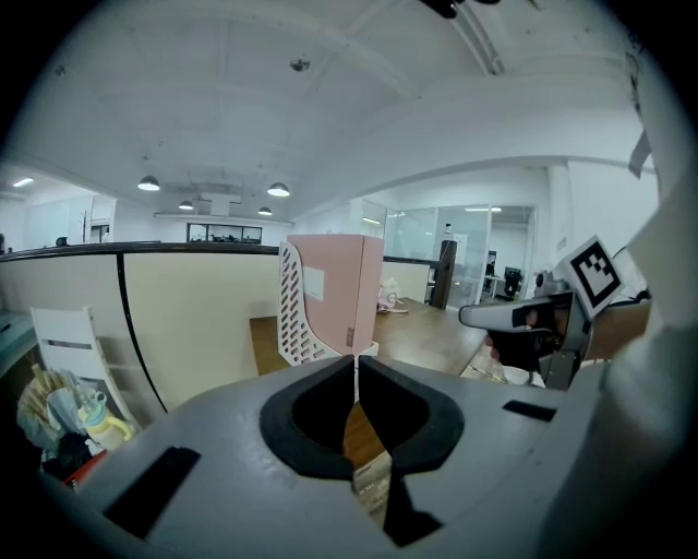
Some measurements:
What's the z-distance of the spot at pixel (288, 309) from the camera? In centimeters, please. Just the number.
37.4
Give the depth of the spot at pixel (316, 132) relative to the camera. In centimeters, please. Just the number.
261.5
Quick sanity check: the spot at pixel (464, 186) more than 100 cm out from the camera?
Yes
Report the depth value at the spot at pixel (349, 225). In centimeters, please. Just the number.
366.7
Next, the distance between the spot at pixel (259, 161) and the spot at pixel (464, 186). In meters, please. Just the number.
4.778
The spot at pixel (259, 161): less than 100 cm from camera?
No
